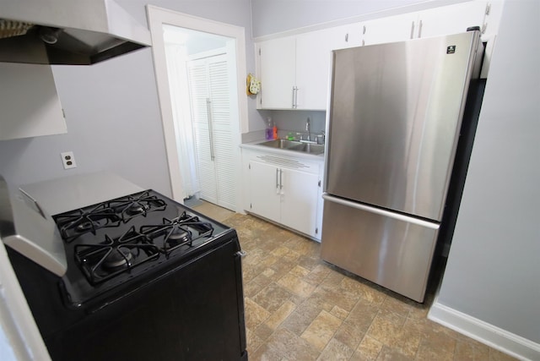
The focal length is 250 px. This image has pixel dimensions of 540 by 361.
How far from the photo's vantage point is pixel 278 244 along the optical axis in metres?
2.57

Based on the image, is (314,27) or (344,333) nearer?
(344,333)

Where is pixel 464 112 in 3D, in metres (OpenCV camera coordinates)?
(1.11, -0.39, 1.45)

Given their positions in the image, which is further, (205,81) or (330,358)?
(205,81)

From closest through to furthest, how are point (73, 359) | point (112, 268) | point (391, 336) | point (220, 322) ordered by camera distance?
point (73, 359) → point (112, 268) → point (220, 322) → point (391, 336)

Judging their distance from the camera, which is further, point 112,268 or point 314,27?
point 314,27

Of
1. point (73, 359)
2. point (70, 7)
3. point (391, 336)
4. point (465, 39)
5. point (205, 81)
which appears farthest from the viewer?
point (205, 81)

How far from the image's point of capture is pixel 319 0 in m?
2.28

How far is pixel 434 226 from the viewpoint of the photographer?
5.07ft

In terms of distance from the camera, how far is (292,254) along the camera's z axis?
239cm

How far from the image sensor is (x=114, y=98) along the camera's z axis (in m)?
1.90

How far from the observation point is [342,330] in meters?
1.61

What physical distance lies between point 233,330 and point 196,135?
287 cm

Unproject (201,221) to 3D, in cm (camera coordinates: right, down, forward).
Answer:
(-30, 18, 110)

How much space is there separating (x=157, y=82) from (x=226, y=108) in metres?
0.96

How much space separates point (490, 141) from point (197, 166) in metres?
3.19

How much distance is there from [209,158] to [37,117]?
89.9 inches

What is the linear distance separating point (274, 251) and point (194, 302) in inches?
62.1

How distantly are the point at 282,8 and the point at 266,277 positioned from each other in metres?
2.55

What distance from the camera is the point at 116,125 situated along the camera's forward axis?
1.94 metres

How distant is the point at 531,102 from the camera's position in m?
1.15

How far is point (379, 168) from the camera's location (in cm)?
166

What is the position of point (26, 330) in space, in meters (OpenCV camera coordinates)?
(-0.37, 0.23, 0.38)
